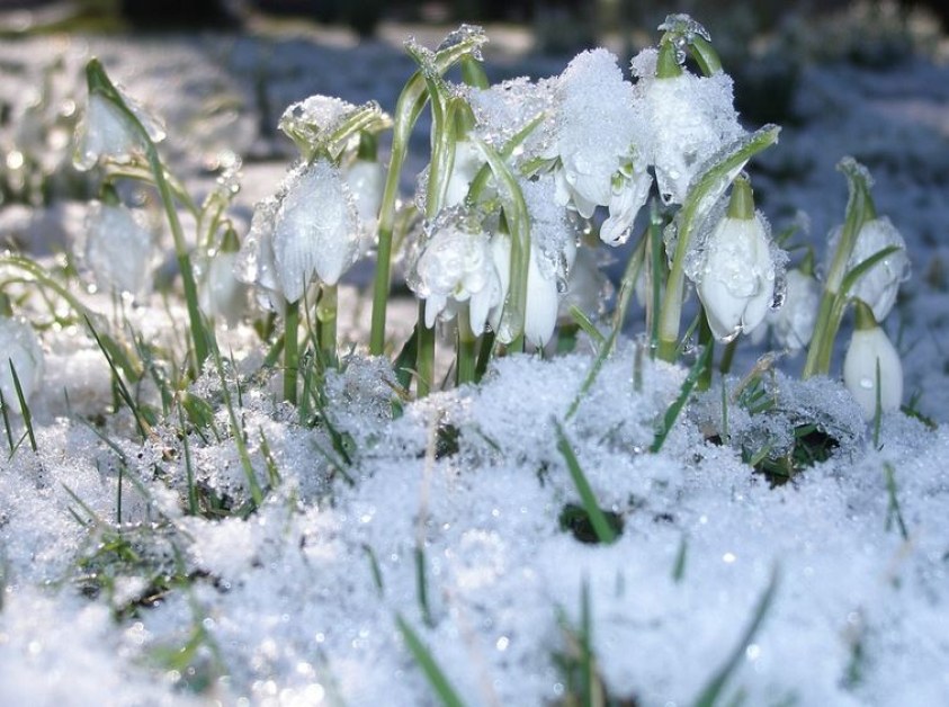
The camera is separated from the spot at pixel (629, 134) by 316 mm.
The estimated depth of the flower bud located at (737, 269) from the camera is 319 mm.
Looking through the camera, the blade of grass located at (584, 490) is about 282 mm away.
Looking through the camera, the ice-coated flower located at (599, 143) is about 315 mm away.
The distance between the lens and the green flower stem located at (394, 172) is 332 mm.
